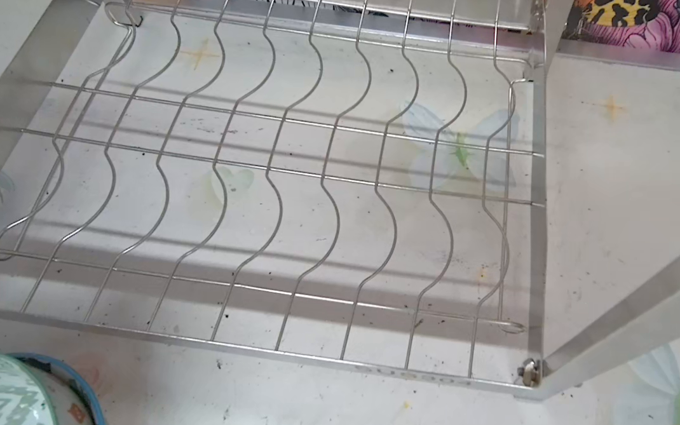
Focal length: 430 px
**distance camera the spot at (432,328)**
about 0.289m

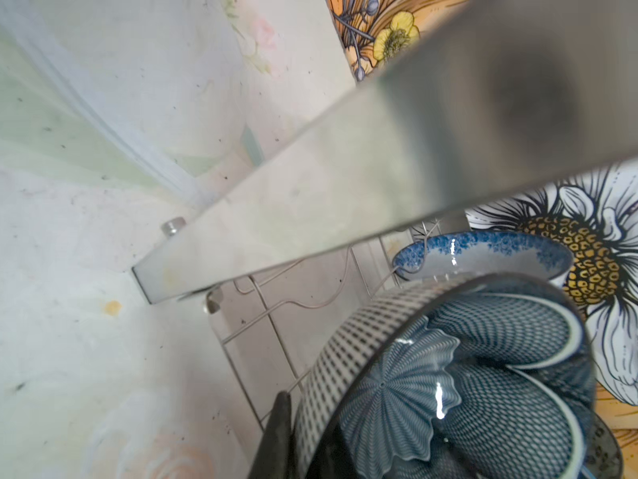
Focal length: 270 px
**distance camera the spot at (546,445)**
about 0.101m

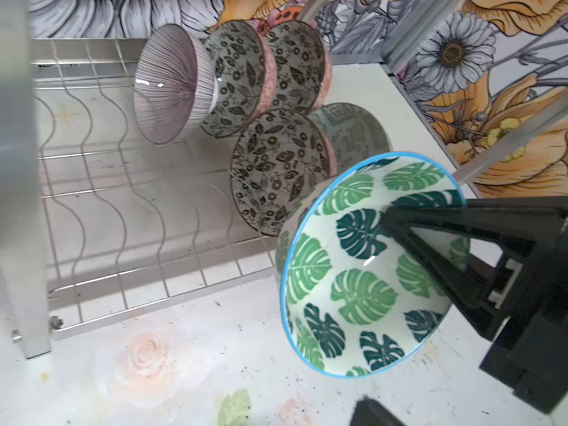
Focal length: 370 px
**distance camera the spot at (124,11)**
about 0.423m

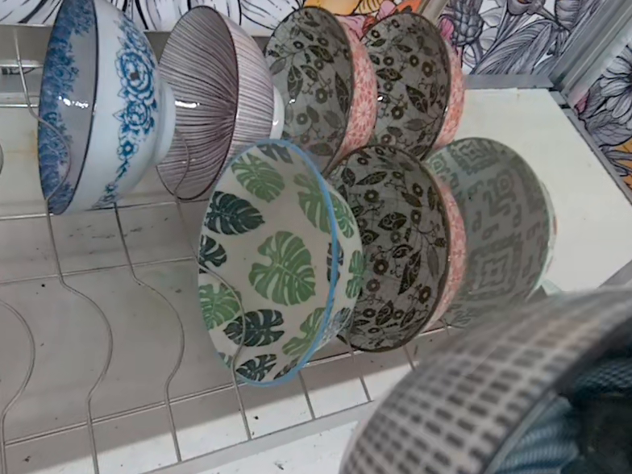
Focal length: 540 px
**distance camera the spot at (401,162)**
about 0.333m

